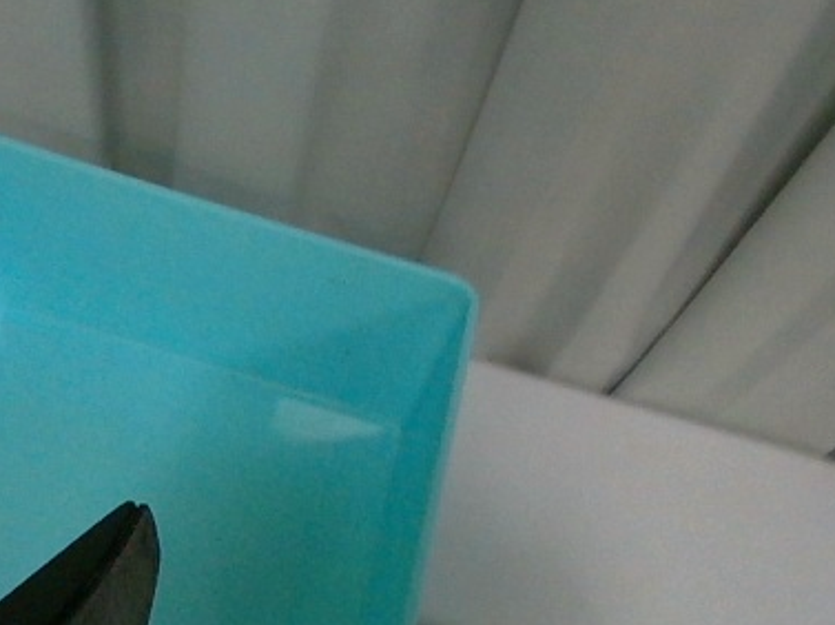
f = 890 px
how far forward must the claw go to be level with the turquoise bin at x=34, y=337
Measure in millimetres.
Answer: around 300 millimetres
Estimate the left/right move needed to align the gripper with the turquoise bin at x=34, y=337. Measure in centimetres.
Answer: 20.1 centimetres left
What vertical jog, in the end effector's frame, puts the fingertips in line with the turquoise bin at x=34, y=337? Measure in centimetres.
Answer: 15.7 centimetres down
